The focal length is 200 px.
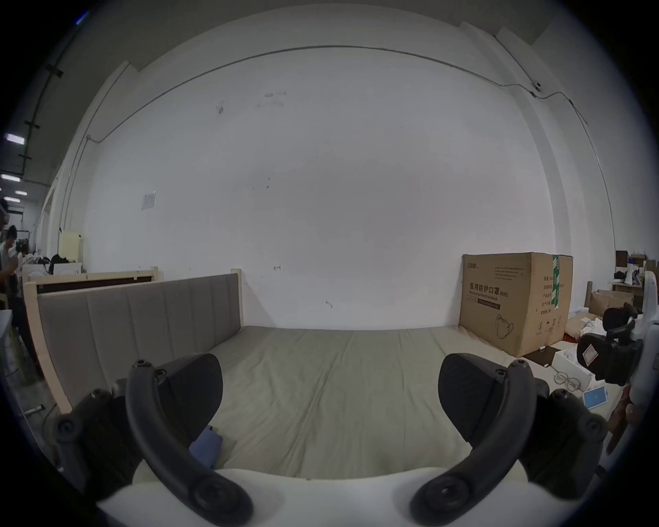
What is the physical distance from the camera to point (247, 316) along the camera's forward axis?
1230mm

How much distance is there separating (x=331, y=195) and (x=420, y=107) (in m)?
1.109

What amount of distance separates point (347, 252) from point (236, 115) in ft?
4.920

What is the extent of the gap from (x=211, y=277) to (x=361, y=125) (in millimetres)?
1400

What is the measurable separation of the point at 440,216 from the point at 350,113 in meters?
1.007

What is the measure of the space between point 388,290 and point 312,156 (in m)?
1.020

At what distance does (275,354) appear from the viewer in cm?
81.4

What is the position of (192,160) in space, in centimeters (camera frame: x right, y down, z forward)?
(-118.3, -89.9, 125.0)

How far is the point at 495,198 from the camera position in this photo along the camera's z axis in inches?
44.13

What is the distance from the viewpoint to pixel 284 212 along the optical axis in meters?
1.214

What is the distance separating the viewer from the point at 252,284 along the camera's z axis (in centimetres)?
122.8

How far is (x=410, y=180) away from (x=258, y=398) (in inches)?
55.95

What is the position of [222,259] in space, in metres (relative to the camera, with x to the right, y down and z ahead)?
(-0.752, -0.034, 1.238)

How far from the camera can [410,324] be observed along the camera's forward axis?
3.878 ft

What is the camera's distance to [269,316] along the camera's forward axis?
122.4cm

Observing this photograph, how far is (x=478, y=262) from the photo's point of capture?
0.985m

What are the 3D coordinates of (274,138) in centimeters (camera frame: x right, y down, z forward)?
(-40.9, -92.7, 121.2)

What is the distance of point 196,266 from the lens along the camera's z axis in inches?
49.19
